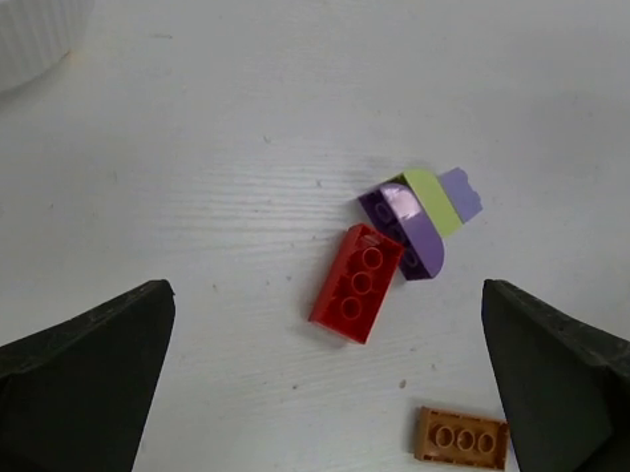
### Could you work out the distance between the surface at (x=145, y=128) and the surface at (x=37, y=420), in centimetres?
22.8 cm.

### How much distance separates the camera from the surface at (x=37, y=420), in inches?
3.5 in.

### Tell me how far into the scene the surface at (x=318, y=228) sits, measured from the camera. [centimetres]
31.9 cm.

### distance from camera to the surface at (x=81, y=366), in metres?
0.103 m.

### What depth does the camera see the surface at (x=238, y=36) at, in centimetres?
31.9 cm.

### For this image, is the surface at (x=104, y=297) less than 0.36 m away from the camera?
Yes.

